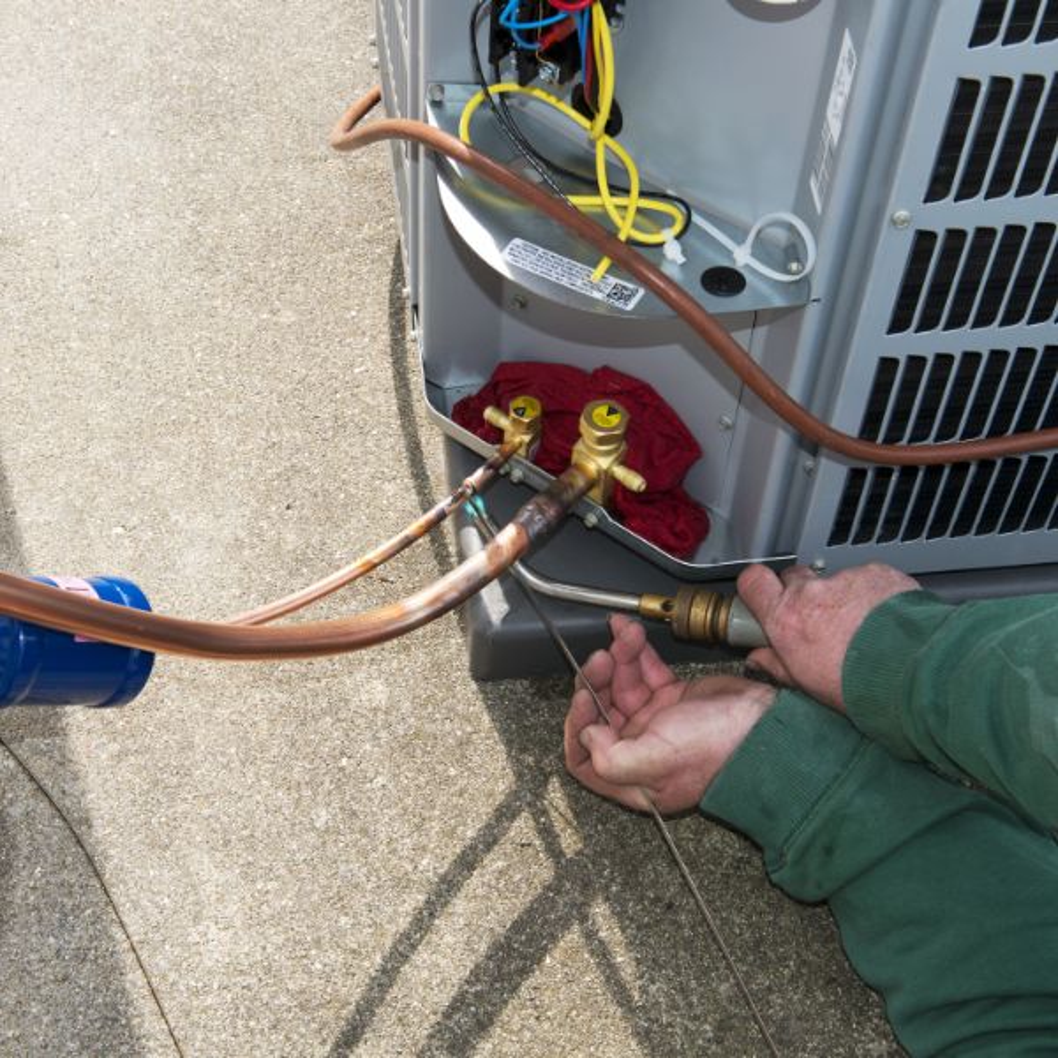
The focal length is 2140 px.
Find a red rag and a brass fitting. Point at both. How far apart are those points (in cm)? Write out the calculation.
Red rag: at (644, 441), depth ≈ 154.5 cm
Brass fitting: at (605, 450), depth ≈ 148.3 cm
Difference in the image plane ≈ 3.1 cm
Depth difference = 154.5 - 148.3 = 6.2 cm
Total distance = √(difference in the image plane² + depth difference²) = √(3.1² + 6.2²) = 6.9 cm
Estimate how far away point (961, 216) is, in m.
1.31
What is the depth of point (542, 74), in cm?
143.7
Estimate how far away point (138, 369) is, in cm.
181.8
